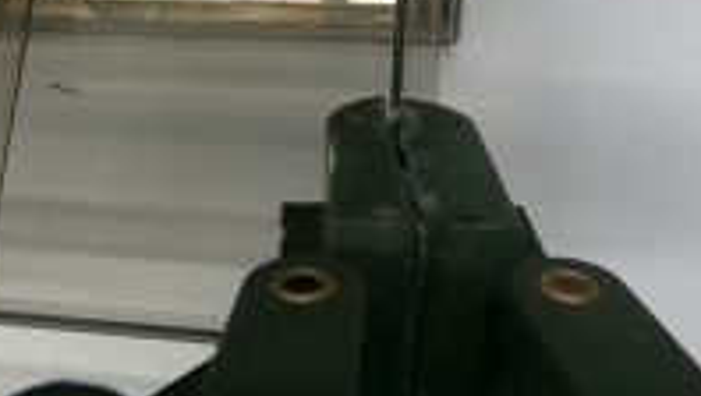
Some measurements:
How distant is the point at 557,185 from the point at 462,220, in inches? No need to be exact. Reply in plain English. Straight-line distance, the point at 462,220 to the point at 557,185: 4 inches.
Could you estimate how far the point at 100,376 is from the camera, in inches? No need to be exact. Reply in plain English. From where the picture was taken, the point at 100,376 is about 6 inches away.
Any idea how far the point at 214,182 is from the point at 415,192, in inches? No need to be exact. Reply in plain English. The Euclidean distance from the point at 214,182 to the point at 415,192 measures 4 inches.
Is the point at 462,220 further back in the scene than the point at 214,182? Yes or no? no
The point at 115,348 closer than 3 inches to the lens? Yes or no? no
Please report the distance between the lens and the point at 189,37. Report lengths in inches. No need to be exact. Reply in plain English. From where the picture was taken, the point at 189,37 is about 7 inches away.
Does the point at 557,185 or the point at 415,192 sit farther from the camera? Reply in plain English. Given the point at 557,185 and the point at 415,192, the farther one from the lens is the point at 557,185.
